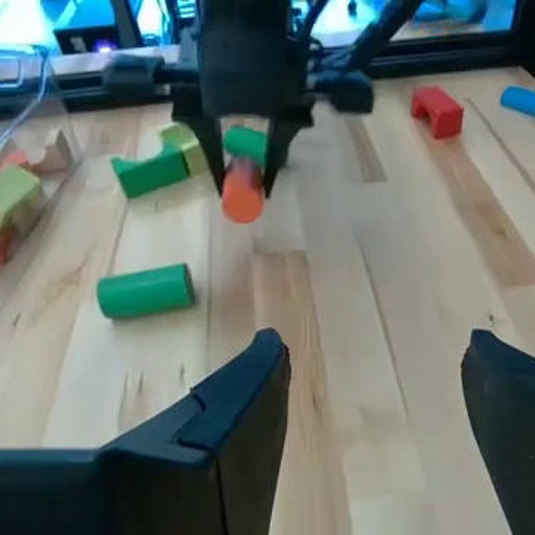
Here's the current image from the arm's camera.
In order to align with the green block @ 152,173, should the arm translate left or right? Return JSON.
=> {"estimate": "left"}
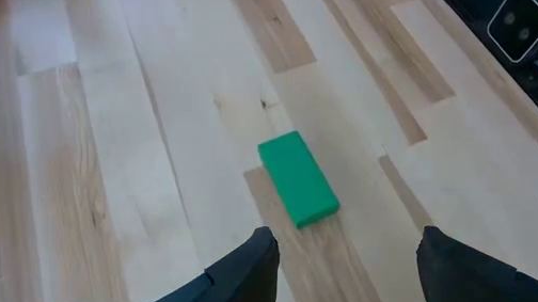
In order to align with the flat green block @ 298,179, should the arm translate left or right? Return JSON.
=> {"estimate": "left"}
